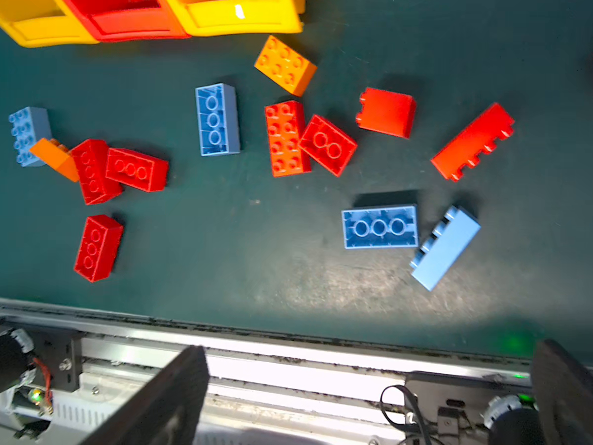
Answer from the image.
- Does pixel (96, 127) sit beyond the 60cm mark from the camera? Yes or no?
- no
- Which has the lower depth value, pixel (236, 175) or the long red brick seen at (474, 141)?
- the long red brick seen at (474, 141)
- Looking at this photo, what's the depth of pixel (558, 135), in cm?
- approx. 22.1cm
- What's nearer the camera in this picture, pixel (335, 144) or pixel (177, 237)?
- pixel (335, 144)
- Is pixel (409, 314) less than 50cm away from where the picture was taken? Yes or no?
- yes
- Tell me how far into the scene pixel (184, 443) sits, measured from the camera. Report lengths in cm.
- approx. 10.0cm
